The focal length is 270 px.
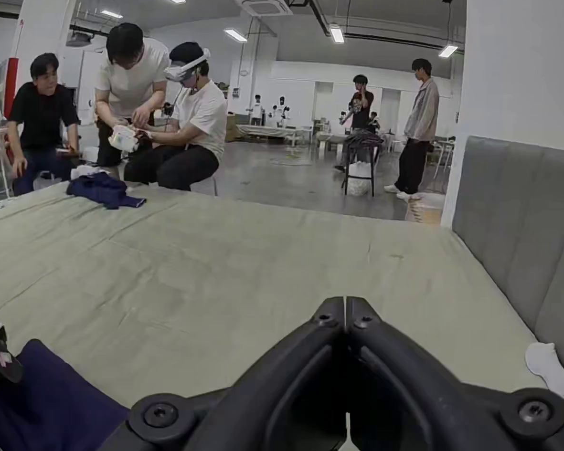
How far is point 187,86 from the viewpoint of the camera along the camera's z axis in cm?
139.9

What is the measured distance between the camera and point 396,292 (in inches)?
22.67

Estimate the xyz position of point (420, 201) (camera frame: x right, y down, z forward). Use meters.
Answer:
(1.649, -0.257, 2.957)

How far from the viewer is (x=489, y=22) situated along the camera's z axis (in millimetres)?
699

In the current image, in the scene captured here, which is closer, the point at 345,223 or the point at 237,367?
the point at 237,367

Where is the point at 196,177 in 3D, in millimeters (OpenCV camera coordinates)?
(-477, -244, 1446)

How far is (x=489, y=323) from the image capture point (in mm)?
438

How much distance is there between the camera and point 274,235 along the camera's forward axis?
86.3 centimetres

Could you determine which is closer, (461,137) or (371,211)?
(461,137)

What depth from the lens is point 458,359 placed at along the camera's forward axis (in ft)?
1.221

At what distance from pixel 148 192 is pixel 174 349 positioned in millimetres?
951

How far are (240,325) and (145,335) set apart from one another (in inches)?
6.91

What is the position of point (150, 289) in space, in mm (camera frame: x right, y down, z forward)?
(-290, 145, 553)

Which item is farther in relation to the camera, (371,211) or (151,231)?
(371,211)

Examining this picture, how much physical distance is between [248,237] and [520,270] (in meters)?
0.747

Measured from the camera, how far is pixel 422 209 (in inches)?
105.21

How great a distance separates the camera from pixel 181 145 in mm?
1509

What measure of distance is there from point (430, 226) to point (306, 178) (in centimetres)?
303.5

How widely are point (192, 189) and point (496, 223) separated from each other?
1.460 meters

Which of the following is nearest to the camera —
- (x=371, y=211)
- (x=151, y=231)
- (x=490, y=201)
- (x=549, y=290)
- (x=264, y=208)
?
(x=549, y=290)

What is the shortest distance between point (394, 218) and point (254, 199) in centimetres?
143.9

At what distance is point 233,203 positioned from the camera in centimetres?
114.1

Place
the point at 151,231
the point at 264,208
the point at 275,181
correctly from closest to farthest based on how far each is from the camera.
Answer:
the point at 151,231
the point at 264,208
the point at 275,181
